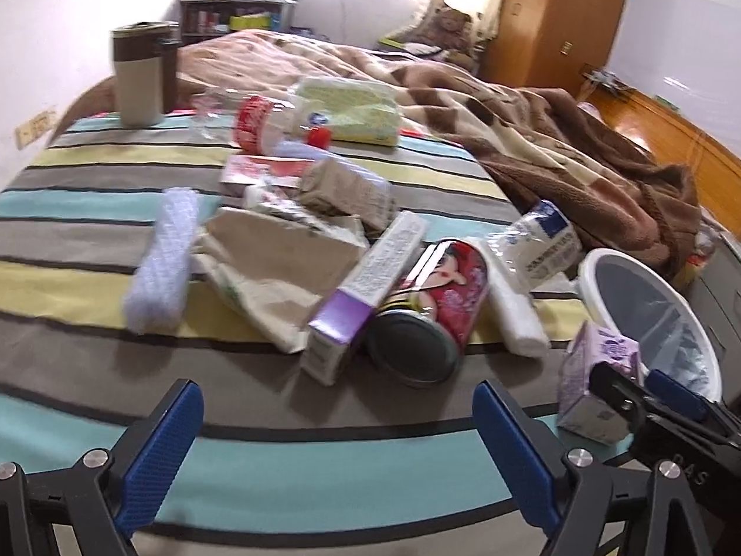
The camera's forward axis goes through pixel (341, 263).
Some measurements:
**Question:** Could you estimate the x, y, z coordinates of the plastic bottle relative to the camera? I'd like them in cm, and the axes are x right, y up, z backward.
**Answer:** (-6.4, 15.4, -32.2)

